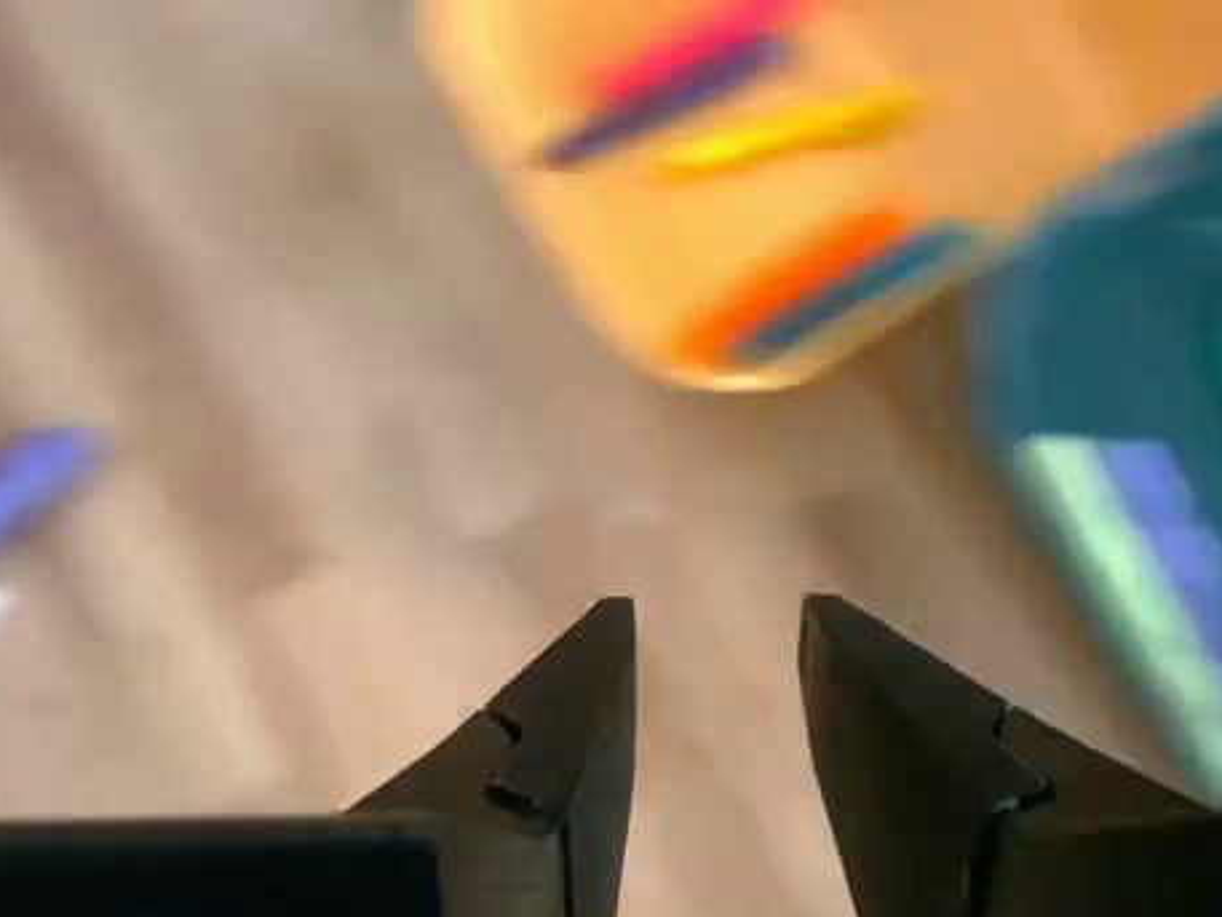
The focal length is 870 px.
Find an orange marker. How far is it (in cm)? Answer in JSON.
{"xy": [846, 249], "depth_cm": 27.9}
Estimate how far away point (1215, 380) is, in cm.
27.4
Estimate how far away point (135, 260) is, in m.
0.293
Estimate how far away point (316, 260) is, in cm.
29.2
